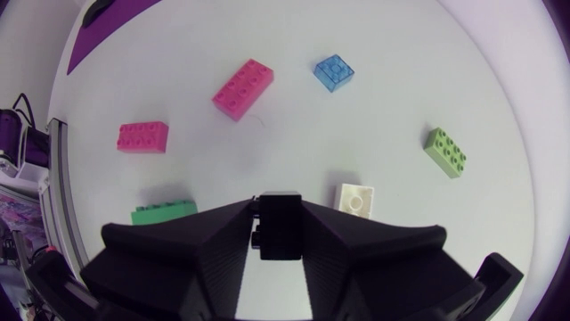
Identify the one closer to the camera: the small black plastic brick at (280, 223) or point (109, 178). the small black plastic brick at (280, 223)
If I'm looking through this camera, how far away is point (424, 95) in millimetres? approx. 215 millimeters
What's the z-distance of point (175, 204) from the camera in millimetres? approx. 160 millimeters
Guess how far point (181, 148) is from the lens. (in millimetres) approx. 199 millimeters
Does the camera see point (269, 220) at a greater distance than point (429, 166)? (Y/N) N
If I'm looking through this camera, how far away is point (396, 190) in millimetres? approx. 187 millimeters
